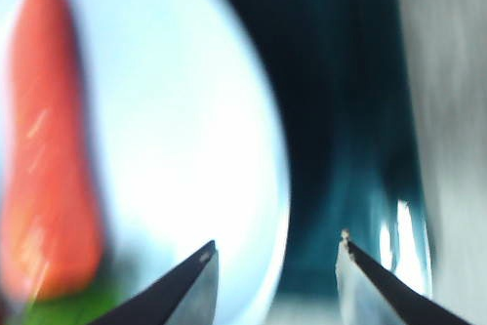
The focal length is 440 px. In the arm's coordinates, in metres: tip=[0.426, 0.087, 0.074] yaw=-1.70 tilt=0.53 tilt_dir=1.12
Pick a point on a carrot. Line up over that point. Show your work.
Carrot: pixel (51, 228)
Where the gripper would land: (345, 221)
Offset right in the image: about -0.117 m
Offset up in the image: about -0.012 m
Image right, in the arm's axes = (cos(yaw), sin(yaw)) = (cos(-1.70), sin(-1.70)) = (-0.129, -0.992)
Image up, in the arm's axes = (-sin(yaw), cos(yaw)) = (0.992, -0.129)
Move = offset right * image right + offset up * image up = -0.117 * (-0.129, -0.992) + (-0.012) * (0.992, -0.129) = (0.003, 0.118) m
Goal = tip + move = (0.426, 0.087) + (0.003, 0.118) = (0.429, 0.205) m
Length of the move = sqrt(0.003^2 + 0.118^2) = 0.118 m
Lined up before moving (within 0.02 m)? 0.118 >= 0.02, so no
